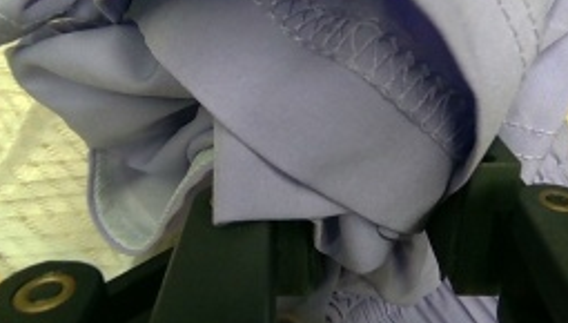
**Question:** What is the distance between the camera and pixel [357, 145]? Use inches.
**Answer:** about 2.9 in

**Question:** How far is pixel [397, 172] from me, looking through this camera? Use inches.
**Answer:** about 2.9 in

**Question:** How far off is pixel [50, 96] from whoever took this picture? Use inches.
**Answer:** about 3.5 in

